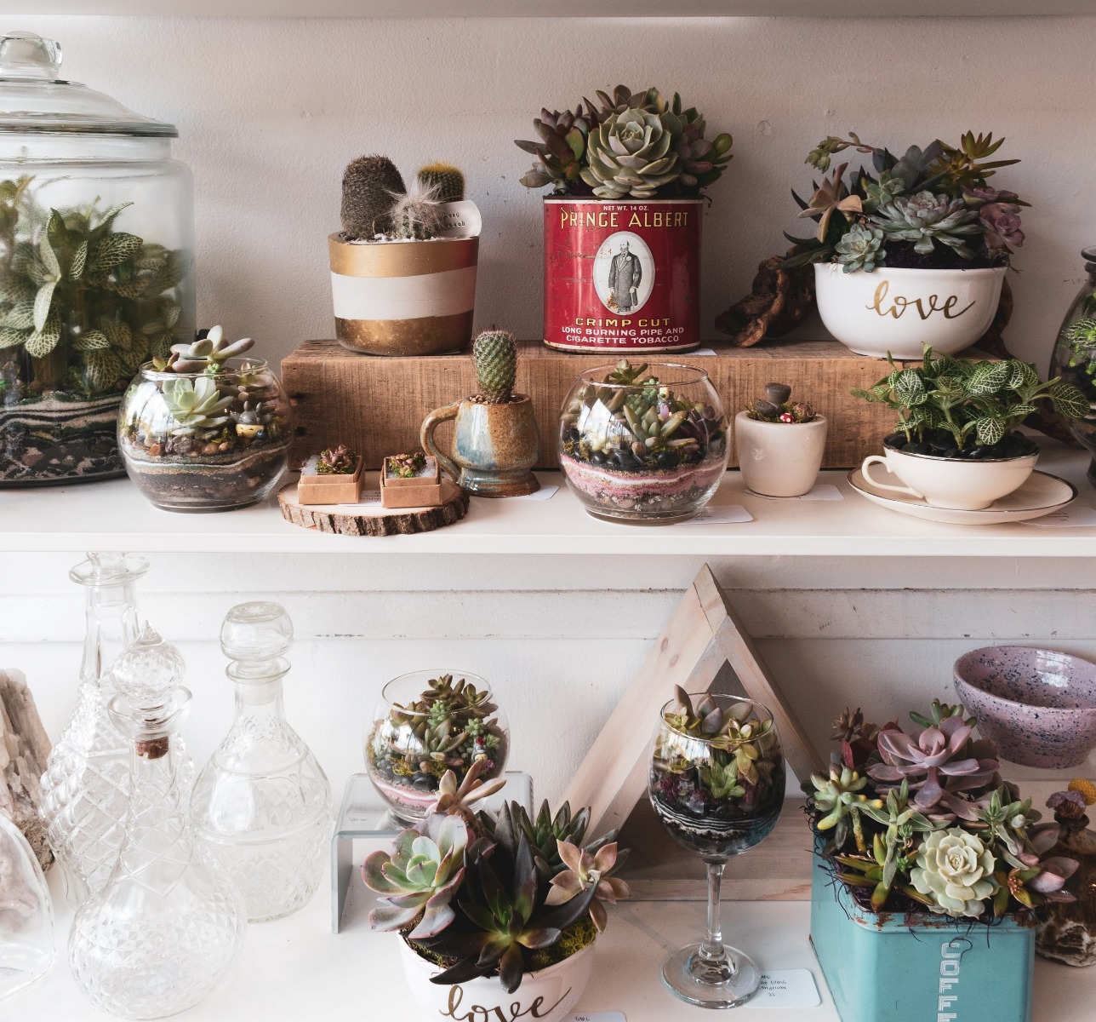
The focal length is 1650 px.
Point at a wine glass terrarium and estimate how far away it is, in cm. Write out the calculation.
Pixel: (716, 820)
Edges: (711, 1007), (718, 695)
Size in pixels = sqrt((718 - 711)**2 + (1007 - 695)**2) = 312 px
Actual size ~ 21.0 cm
Depth = focal length * actual size / size in pixels = 1650 * 21.0 / 312 = 111.1 cm
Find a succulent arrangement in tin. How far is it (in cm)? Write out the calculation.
Pixel: (931, 820)
Edges: (830, 766), (1071, 899)
Size in pixels = sqrt((1071 - 830)**2 + (899 - 766)**2) = 275 px
Actual size ~ 18.5 cm
Depth = focal length * actual size / size in pixels = 1650 * 18.5 / 275 = 111.0 cm
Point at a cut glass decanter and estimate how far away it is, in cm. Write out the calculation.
Pixel: (263, 777)
Edges: (252, 605), (272, 918)
Size in pixels = sqrt((272 - 252)**2 + (918 - 605)**2) = 314 px
Actual size ~ 23.4 cm
Depth = focal length * actual size / size in pixels = 1650 * 23.4 / 314 = 123.0 cm
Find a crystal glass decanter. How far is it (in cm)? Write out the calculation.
Pixel: (94, 735)
Edges: (75, 903), (114, 554)
Size in pixels = sqrt((114 - 75)**2 + (903 - 554)**2) = 351 px
Actual size ~ 26.2 cm
Depth = focal length * actual size / size in pixels = 1650 * 26.2 / 351 = 123.2 cm
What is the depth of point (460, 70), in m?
1.224
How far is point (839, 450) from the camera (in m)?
1.198
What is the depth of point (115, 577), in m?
1.249
